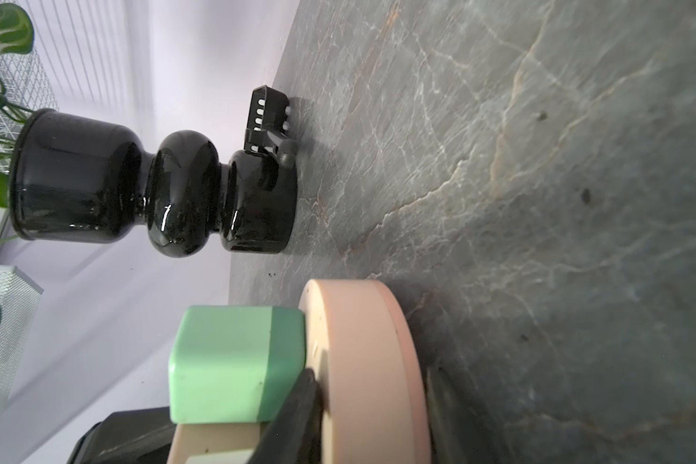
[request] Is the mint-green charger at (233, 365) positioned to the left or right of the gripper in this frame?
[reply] Left, judging by the image.
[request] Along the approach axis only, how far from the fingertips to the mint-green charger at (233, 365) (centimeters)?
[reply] I'd say 0.6 centimeters.
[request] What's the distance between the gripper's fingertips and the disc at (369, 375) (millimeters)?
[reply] Something like 22 millimeters.
